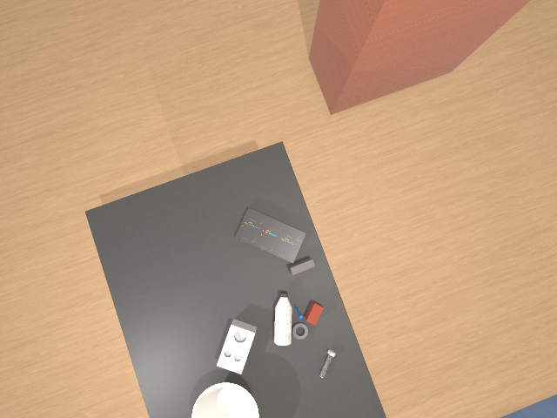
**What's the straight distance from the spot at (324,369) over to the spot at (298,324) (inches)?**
~6.9 inches

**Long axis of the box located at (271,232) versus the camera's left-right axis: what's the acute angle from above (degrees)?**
~24°

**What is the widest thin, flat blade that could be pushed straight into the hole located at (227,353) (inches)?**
~0.9 inches

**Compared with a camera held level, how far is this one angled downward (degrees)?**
~85°

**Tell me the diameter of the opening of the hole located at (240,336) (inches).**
~1.6 inches

